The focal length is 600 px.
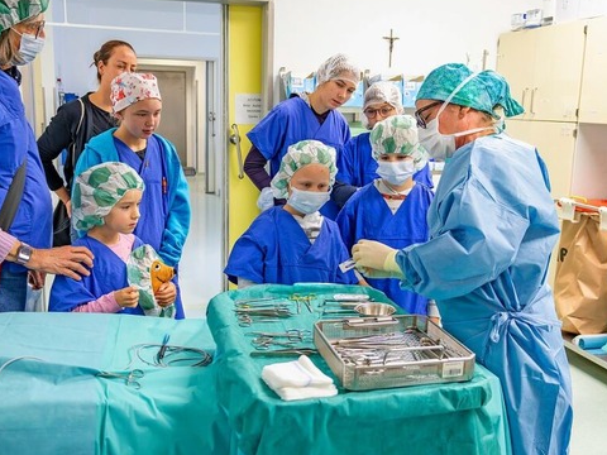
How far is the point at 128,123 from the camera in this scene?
2342 mm

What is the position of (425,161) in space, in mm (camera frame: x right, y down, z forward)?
(540, -294, 2682)

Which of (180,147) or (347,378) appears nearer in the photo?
(347,378)

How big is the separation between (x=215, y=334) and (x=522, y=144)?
93 centimetres

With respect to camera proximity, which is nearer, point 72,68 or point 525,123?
point 525,123

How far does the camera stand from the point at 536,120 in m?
4.28

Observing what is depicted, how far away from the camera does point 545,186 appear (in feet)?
5.21

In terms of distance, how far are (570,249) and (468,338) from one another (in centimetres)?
240

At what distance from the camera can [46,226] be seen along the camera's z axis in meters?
1.86

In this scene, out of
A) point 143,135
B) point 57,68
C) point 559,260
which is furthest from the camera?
point 57,68

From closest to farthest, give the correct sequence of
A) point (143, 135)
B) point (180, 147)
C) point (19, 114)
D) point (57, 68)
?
point (19, 114) < point (143, 135) < point (57, 68) < point (180, 147)

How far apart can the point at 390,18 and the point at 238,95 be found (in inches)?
47.2

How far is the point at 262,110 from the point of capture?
13.7 ft

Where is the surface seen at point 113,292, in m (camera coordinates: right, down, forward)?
(-0.60, 0.21, 1.91)

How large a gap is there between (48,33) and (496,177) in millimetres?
3690

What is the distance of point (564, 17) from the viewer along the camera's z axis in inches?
159

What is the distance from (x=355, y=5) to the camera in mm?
4171

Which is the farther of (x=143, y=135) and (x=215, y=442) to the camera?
(x=143, y=135)

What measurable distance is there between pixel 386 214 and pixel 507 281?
955 millimetres

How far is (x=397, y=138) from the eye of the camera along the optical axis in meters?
2.41

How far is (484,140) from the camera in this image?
5.02 ft

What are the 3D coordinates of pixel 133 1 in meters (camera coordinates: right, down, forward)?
(-2.11, -2.80, 7.51)

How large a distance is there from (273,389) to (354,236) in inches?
57.3
